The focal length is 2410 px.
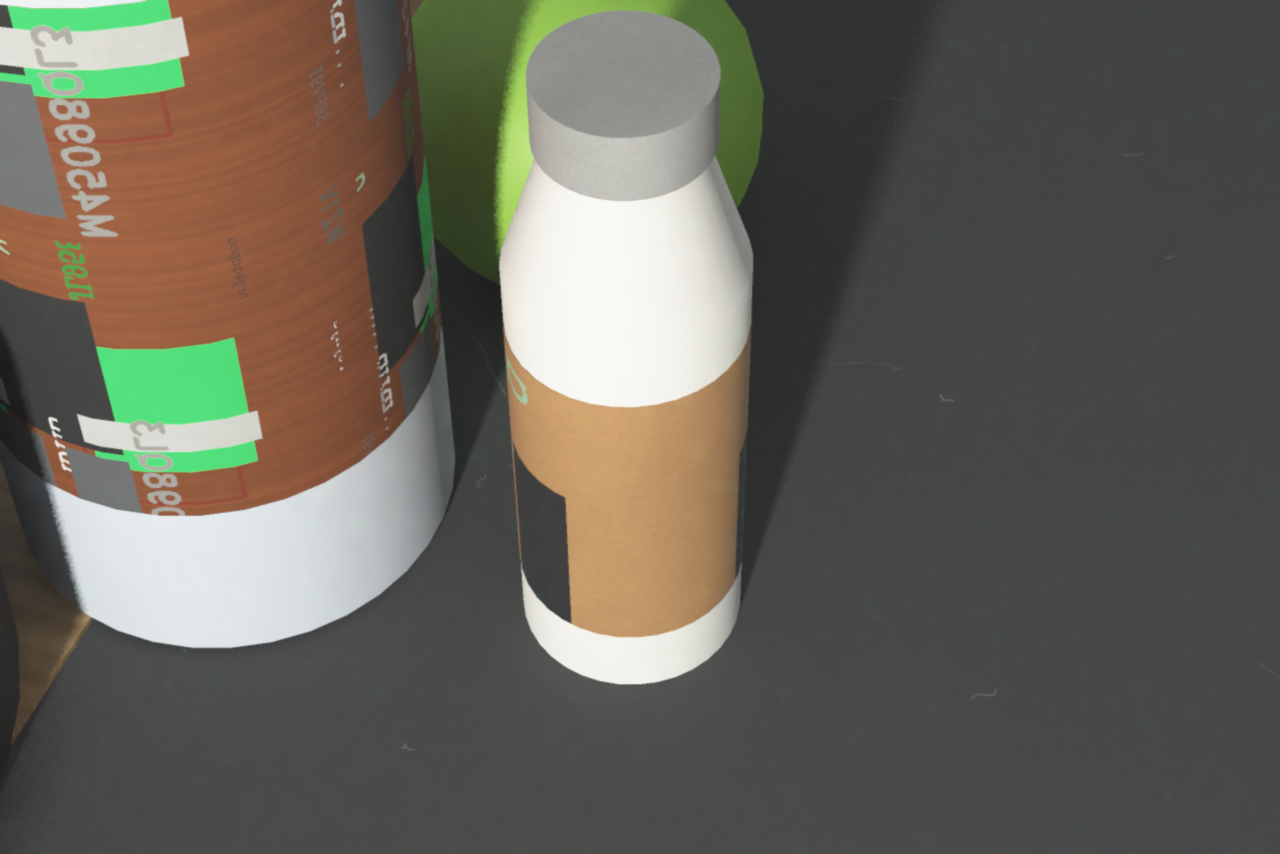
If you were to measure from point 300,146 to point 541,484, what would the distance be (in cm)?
7.8

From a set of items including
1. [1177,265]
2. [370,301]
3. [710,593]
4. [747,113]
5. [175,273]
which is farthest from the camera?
[1177,265]

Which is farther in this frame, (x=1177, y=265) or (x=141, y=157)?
(x=1177, y=265)

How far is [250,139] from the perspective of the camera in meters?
0.372

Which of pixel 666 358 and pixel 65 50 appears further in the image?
pixel 666 358

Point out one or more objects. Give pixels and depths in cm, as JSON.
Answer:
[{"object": "bottle", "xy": [627, 352], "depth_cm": 38.8}]

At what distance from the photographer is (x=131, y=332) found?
1.298 feet

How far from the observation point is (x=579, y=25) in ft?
1.242

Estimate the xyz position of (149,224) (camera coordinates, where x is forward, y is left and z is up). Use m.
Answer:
(0.378, 0.077, 0.032)

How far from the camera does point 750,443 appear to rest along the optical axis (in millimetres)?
496

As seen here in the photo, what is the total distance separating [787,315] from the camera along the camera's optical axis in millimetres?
520

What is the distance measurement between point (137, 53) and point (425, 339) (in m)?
0.105

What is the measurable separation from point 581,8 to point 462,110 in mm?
31

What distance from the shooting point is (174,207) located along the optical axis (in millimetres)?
376

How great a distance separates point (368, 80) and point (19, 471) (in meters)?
0.112

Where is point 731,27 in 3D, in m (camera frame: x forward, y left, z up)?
(0.492, -0.019, 0.081)

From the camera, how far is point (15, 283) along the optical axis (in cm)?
39.3

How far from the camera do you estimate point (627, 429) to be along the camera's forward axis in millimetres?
402
